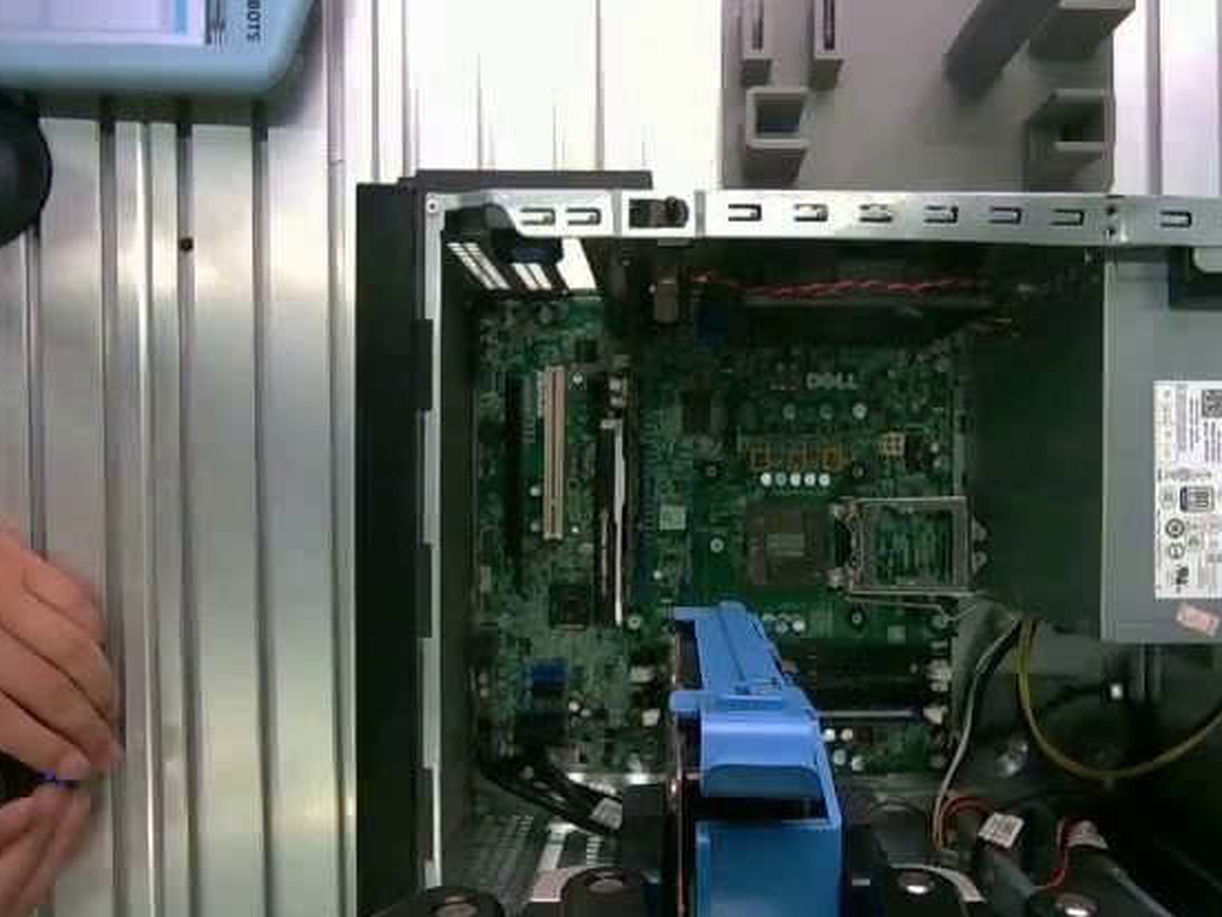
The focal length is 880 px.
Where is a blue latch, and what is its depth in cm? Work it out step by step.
Position in the image: (769, 860)
Endpoints: (701, 812), (835, 800)
Apparent size = √((835 - 701)² + (812 - 800)²) = 135 px
Real size ≈ 2.0 cm
Distance from the camera = focal length × real size / apparent size = 880 × 2.0 / 135 = 13.0 cm
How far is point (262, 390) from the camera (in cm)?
46.5
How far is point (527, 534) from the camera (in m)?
0.44
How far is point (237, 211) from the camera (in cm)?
46.3
